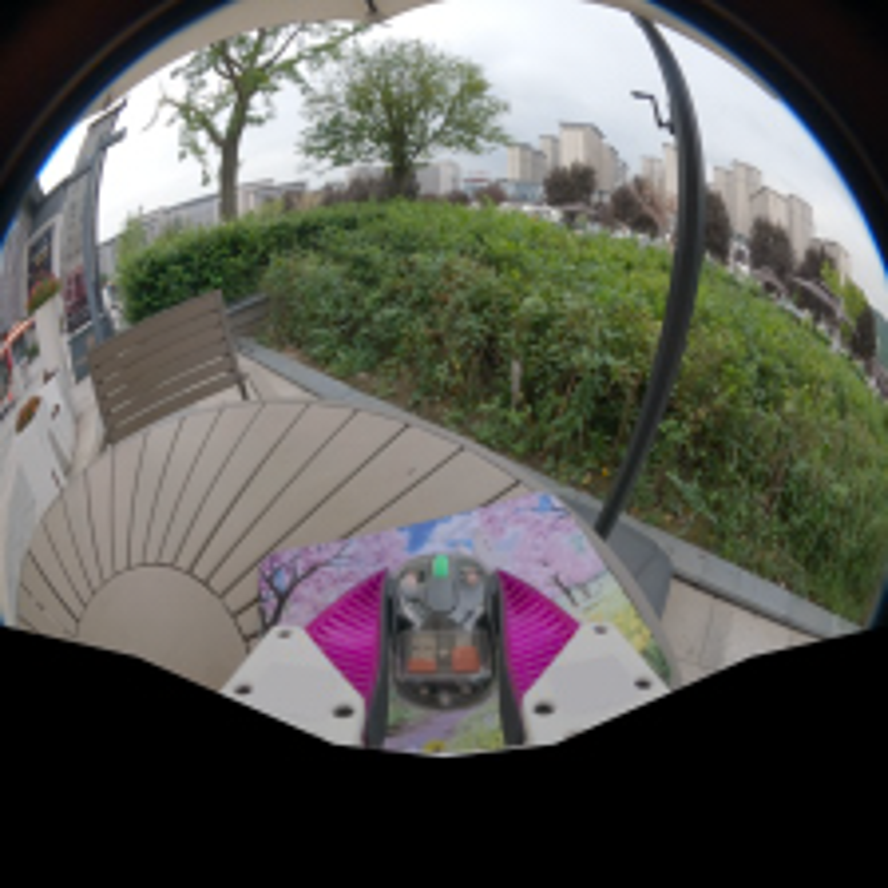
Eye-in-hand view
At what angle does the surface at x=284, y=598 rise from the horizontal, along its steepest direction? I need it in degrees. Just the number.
2

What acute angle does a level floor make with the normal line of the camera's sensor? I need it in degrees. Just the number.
38

